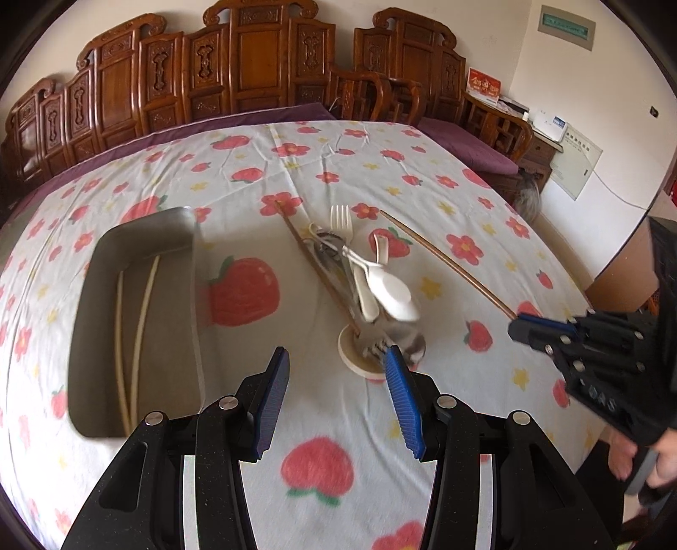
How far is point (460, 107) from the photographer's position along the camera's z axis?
1.13m

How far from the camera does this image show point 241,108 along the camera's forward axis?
0.92 m

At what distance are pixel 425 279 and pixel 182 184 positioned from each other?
14.79 inches

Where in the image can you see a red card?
[484, 87]

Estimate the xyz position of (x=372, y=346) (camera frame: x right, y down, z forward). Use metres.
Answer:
(0.026, 0.044, 0.194)

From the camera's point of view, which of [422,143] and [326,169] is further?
[422,143]

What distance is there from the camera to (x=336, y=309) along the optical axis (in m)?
0.23

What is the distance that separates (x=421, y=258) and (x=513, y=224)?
0.799ft

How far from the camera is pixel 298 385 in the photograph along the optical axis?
0.18 m

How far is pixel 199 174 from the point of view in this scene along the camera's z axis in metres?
0.35

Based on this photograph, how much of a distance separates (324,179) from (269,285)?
0.21 metres

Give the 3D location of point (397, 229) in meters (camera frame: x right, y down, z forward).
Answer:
(0.073, -0.071, 0.310)

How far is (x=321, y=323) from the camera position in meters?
0.22

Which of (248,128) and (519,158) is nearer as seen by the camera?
(248,128)

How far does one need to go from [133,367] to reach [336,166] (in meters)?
0.39

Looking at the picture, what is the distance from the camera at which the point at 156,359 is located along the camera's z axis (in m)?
0.18

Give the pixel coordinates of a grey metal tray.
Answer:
[105, 262]

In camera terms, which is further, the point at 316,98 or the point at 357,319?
the point at 316,98

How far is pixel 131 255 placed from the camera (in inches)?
8.74
